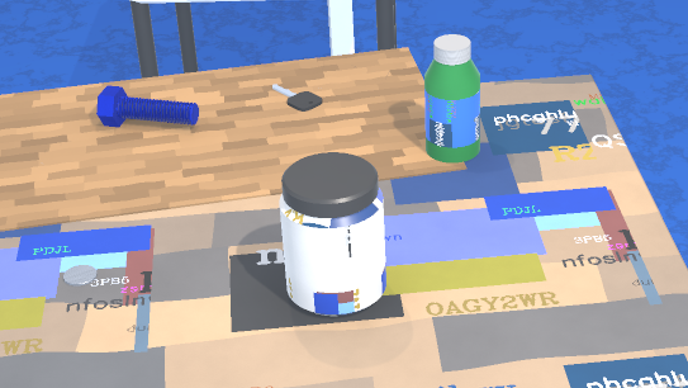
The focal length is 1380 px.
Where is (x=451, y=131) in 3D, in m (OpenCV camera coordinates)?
(0.089, -0.052, 1.148)

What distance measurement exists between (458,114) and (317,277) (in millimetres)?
237

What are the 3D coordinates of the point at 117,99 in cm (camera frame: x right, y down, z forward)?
(-19.9, -8.3, 123.3)

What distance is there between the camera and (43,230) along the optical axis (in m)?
1.11

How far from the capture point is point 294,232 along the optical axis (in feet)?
3.16

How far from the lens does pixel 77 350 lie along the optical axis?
0.98 metres

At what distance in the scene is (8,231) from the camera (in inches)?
43.78

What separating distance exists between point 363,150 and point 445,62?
11.5 cm

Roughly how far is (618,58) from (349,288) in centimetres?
200.7

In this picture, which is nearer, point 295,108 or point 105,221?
point 105,221

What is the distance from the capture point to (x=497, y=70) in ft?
9.35

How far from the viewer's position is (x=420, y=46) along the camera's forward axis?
2960 millimetres

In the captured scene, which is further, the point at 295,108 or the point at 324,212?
the point at 295,108

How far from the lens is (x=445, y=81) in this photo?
3.701 feet

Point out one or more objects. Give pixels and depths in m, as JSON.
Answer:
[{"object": "bottle", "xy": [452, 102], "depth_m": 1.133}, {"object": "jar", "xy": [333, 233], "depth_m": 0.951}, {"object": "bolt", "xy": [142, 109], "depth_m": 1.227}, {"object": "coin", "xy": [80, 275], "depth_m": 1.051}]

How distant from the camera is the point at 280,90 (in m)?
1.28

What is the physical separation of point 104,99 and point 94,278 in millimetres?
232
